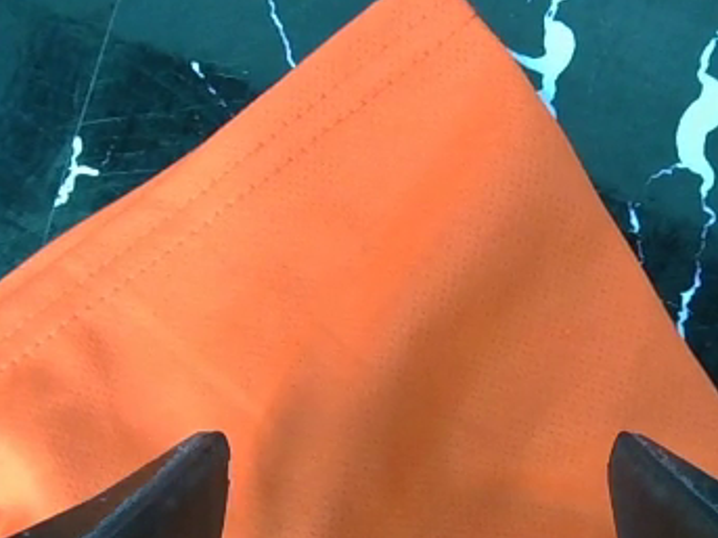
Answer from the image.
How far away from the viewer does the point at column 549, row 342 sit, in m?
The depth is 0.161 m.

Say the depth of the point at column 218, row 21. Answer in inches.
I'd estimate 7.2 in.

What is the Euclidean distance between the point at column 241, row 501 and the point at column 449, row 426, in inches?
It comes to 1.7 in.

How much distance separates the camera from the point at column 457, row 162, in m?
Somewhere near 0.167 m.

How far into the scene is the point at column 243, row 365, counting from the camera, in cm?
The point at column 243, row 365 sits about 17.0 cm away.

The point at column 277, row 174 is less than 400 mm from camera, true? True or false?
true

